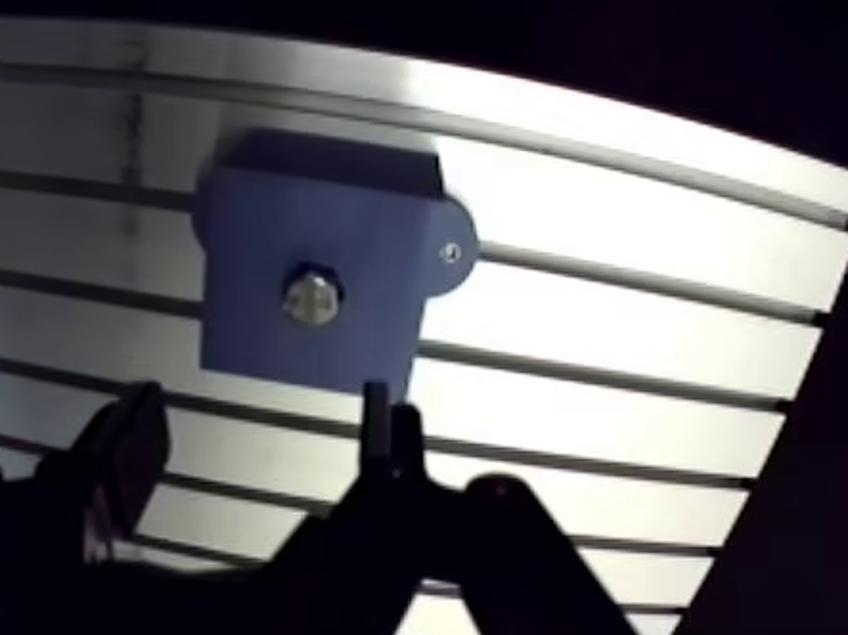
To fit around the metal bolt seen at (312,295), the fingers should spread 2 centimetres.
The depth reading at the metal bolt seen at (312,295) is 23 centimetres.
